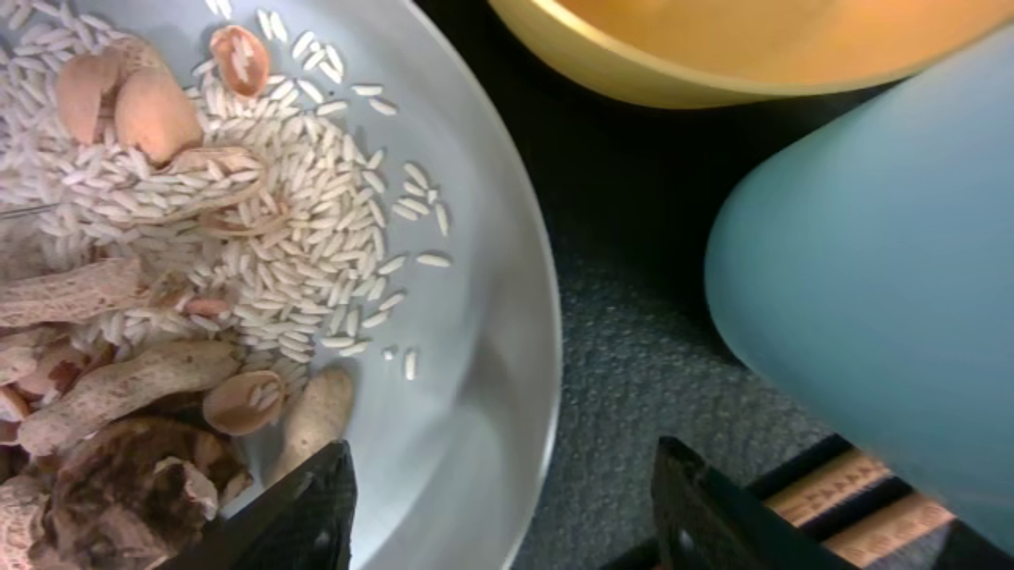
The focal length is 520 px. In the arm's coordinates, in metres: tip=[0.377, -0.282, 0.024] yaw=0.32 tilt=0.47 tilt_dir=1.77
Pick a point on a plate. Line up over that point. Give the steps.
Plate: at (452, 429)
Spot straight below the gripper: (499, 443)
Offset right in the image ≈ -0.010 m
Offset up in the image ≈ 0.000 m
Image right, in the arm's axes = (cos(yaw), sin(yaw)) = (cos(0.32), sin(0.32)) = (0.949, 0.315)
Image up, in the arm's axes = (-sin(yaw), cos(yaw)) = (-0.315, 0.949)
Move = offset right × image right + offset up × image up = -0.010 × (0.949, 0.315) + 0.000 × (-0.315, 0.949) = (-0.009, -0.003) m
Goal = tip + move = (0.377, -0.282) + (-0.009, -0.003) = (0.368, -0.285) m
Length of the move = √((-0.009)² + (-0.003)²) = 0.009 m
Lined up already (within 0.02 m)? 0.009 < 0.02, so yes
